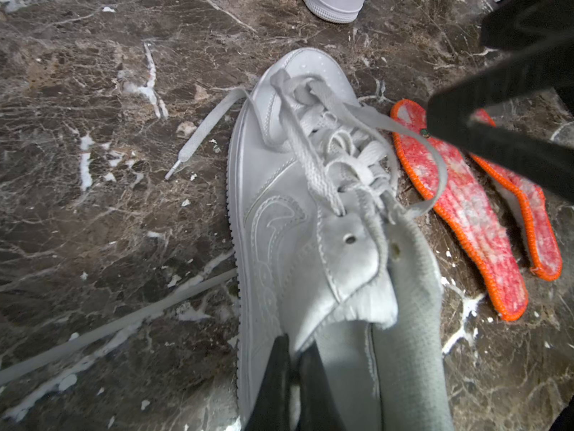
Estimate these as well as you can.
I want to know how far the point at (55, 29) is from the camera. Measure in cm.
The camera is 18.3cm from the point at (55, 29).

Estimate depth: the point at (235, 162). Measure in cm.
16.7cm, roughly.

The point at (558, 293) is it farther from camera than the point at (66, 211)? (yes/no)
yes

